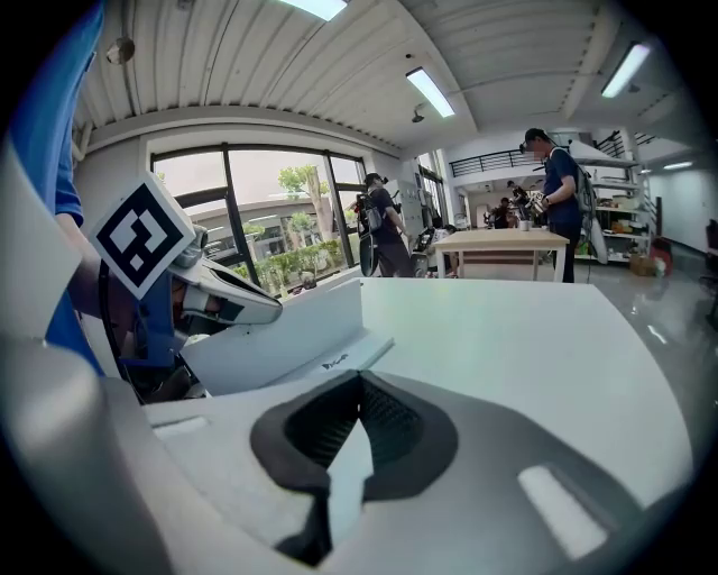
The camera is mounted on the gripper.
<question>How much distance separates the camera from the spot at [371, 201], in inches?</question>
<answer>60.6 inches</answer>
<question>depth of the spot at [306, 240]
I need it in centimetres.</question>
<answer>259.8 centimetres</answer>
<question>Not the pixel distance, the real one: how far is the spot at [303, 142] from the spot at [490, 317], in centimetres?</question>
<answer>317.8 centimetres</answer>
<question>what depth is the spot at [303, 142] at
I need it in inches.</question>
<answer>82.2 inches</answer>
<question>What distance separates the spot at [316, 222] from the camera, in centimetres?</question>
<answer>269.7 centimetres</answer>
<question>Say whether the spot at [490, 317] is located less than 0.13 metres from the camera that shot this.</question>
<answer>No</answer>
